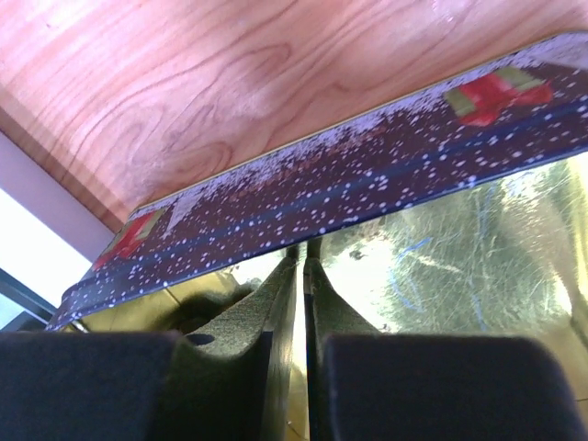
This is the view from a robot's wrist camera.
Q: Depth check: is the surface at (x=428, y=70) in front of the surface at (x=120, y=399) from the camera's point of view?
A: Nope.
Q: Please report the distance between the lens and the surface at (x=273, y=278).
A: 0.124 m.
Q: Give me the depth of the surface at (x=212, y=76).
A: 0.119 m.
